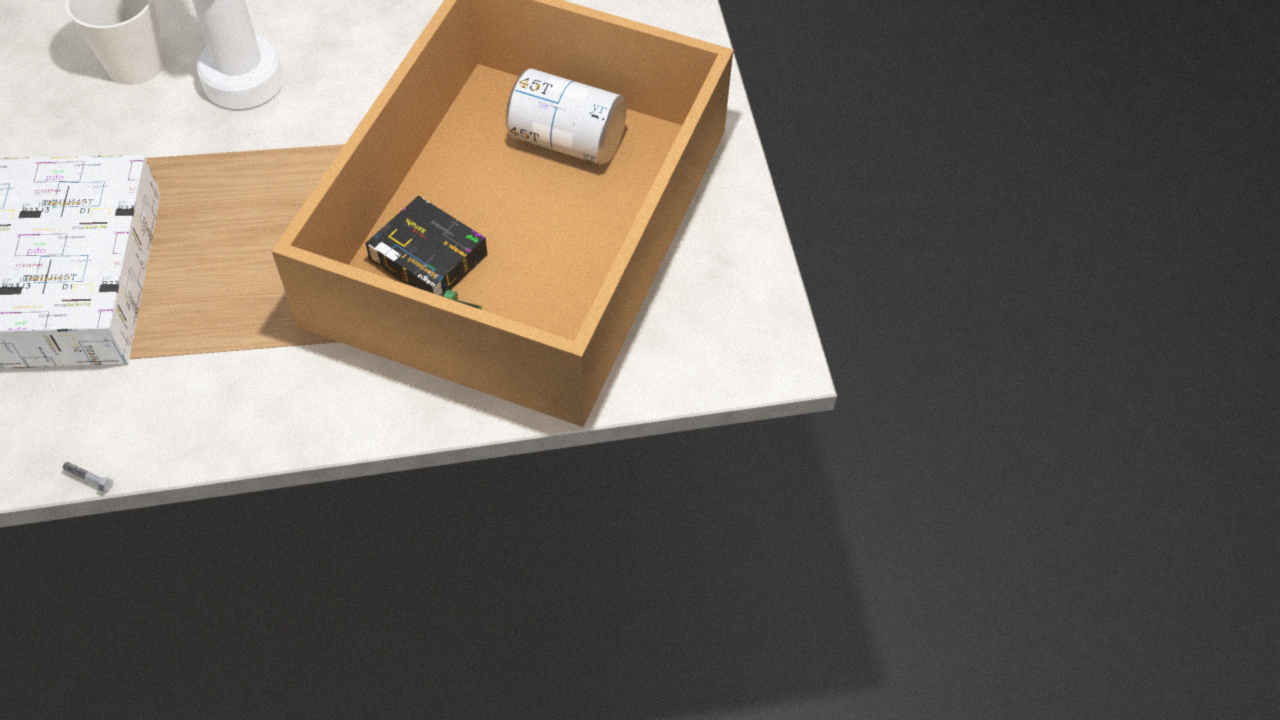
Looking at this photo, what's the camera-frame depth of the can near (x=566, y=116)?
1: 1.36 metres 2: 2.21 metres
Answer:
1
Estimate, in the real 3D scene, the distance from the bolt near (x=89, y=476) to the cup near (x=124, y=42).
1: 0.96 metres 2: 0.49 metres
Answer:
2
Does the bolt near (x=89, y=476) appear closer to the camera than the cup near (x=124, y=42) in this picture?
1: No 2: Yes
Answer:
2
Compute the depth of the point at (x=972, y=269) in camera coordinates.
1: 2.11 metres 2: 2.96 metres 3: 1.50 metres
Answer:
1
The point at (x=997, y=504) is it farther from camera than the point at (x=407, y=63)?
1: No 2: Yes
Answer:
2
